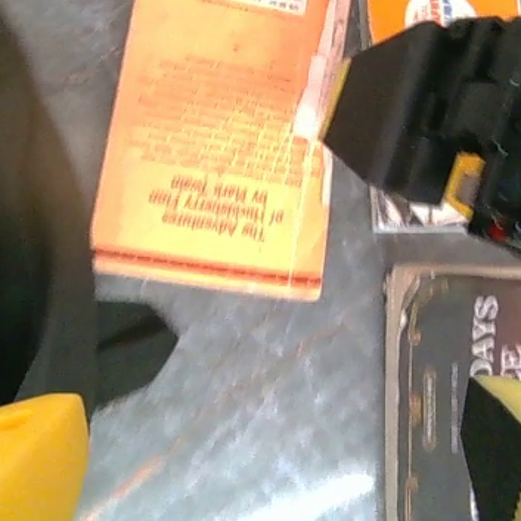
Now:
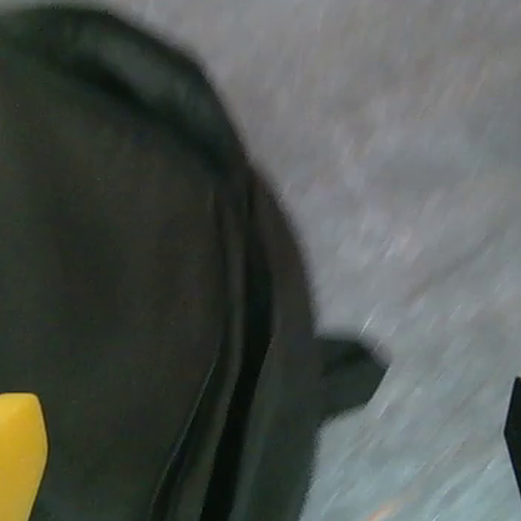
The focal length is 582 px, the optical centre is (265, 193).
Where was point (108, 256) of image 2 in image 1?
out of view
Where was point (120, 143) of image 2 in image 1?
out of view
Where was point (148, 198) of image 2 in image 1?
out of view
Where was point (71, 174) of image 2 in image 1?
out of view
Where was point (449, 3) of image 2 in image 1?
out of view
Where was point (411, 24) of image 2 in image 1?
out of view
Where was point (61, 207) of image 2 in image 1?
out of view
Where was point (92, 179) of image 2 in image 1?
out of view
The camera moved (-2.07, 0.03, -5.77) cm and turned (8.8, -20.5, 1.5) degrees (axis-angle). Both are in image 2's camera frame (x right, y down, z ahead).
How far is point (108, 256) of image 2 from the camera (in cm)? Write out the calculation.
In image 1: out of view, so can't triangulate
Depth ≈ 25.8 cm
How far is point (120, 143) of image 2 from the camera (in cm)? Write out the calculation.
In image 1: out of view, so can't triangulate
Depth ≈ 28.1 cm
